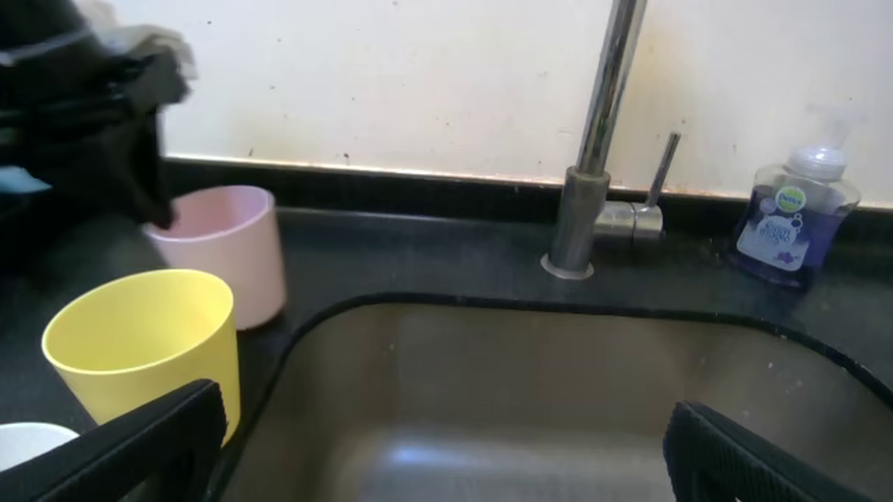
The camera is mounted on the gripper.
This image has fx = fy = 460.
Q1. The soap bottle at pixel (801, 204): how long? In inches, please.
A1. 5.2 inches

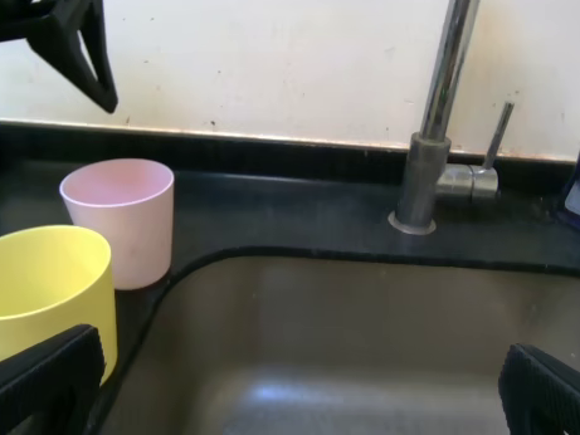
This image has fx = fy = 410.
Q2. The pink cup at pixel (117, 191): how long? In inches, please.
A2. 3.8 inches

